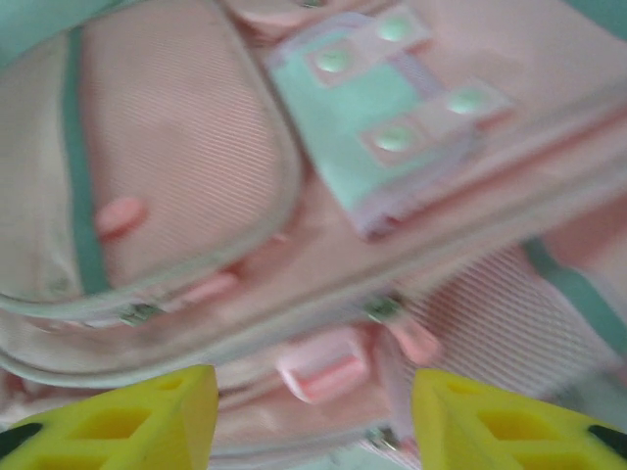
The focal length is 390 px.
Which one's further back, the point at (546, 235) or the point at (162, 100)?
(A) the point at (162, 100)
(B) the point at (546, 235)
Answer:
A
Which one's further back, the point at (545, 103) or the point at (199, 67)?
(A) the point at (545, 103)
(B) the point at (199, 67)
Answer:
B
Which one's further back, the point at (442, 96) or the point at (443, 453)?
(A) the point at (443, 453)
(B) the point at (442, 96)
Answer:
B
What's the distance to the point at (362, 20) from the camera position?
(A) 10 cm
(B) 37 cm
(C) 19 cm
(D) 71 cm
Answer:
C
how far away is the point at (162, 100) from the point at (362, 20)
(A) 5 cm
(B) 11 cm
Answer:
B
What distance is there between the point at (199, 67) and the point at (546, 235)?
(A) 7 cm
(B) 31 cm
(C) 19 cm
(D) 12 cm
Answer:
C
The point at (443, 453) from the point at (545, 103), distance?
(A) 6 cm
(B) 9 cm
(C) 14 cm
(D) 22 cm
Answer:
C
